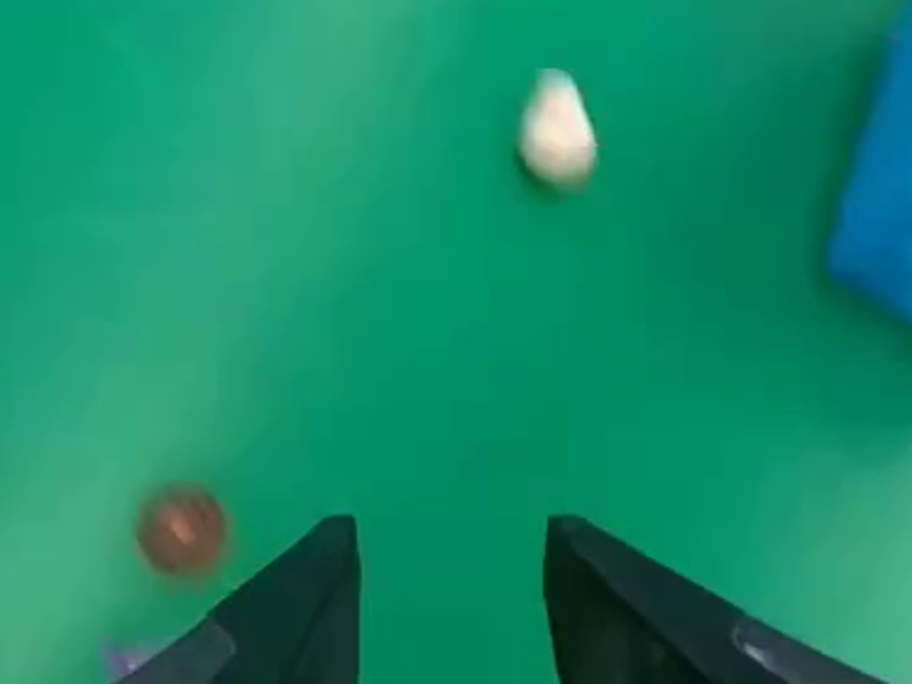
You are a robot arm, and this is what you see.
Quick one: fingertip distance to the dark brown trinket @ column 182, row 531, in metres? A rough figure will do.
It measures 0.11 m.
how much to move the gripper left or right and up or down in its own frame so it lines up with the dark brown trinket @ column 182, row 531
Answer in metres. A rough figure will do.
Shift 0.06 m left and 0.04 m down.
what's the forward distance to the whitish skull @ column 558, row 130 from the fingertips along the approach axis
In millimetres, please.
Around 174 mm forward.
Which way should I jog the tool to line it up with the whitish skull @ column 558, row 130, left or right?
Right, judging by the image.
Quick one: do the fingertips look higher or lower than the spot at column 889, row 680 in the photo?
In the photo, the fingertips appear higher than the spot at column 889, row 680.
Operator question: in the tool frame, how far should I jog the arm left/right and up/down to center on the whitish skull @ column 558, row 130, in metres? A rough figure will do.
It's 0.05 m right and 0.06 m up.
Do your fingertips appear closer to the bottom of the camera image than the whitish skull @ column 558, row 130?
Yes.
